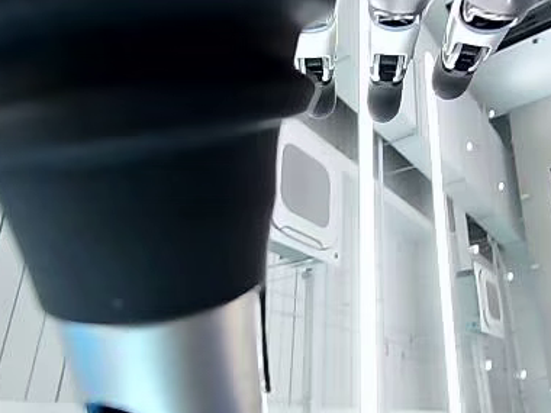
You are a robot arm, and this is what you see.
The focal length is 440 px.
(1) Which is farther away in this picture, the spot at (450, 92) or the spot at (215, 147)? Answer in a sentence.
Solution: My answer is the spot at (450, 92).
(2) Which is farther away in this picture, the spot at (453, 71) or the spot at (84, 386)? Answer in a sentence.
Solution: My answer is the spot at (453, 71).
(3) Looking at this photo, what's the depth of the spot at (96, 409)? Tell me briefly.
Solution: Roughly 2.8 inches.
